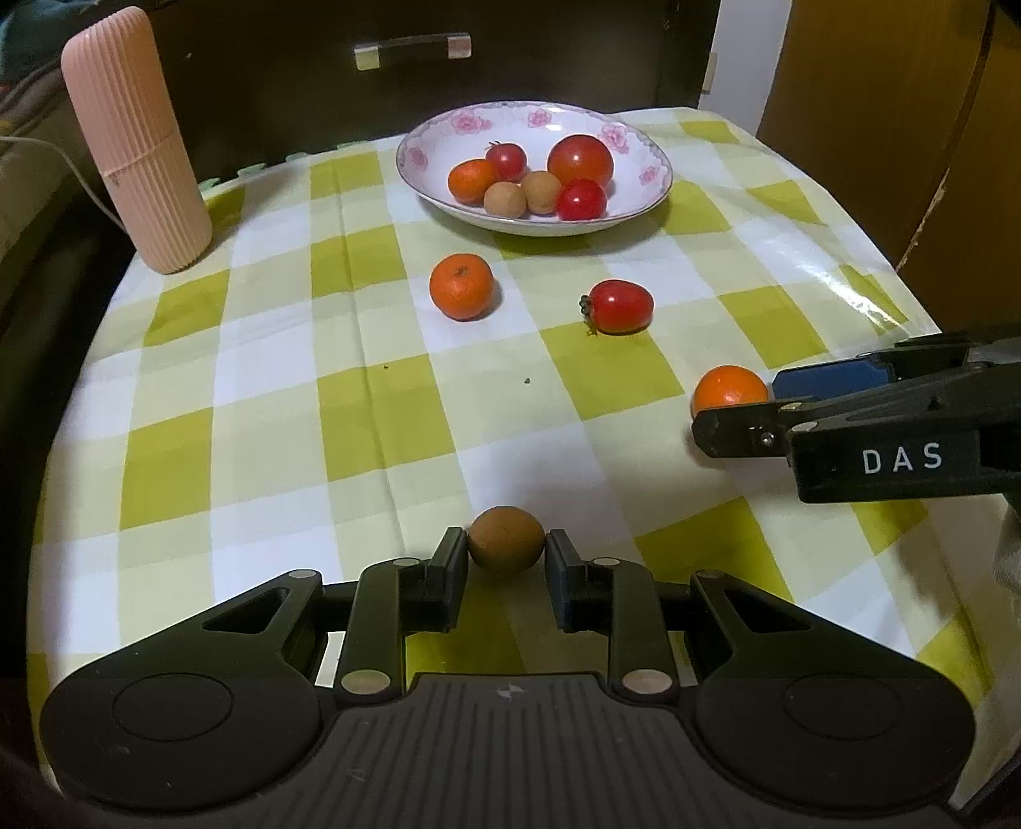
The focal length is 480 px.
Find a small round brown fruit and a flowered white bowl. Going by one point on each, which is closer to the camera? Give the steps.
Small round brown fruit: at (508, 539), depth ≈ 14.7 cm
Flowered white bowl: at (632, 138), depth ≈ 30.2 cm
Depths: 14.7 < 30.2
Answer: small round brown fruit
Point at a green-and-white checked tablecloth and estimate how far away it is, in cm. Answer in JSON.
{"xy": [268, 409], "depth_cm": 20.7}
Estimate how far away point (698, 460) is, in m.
0.204
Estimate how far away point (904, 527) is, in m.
0.183
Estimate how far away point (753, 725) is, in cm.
4.8
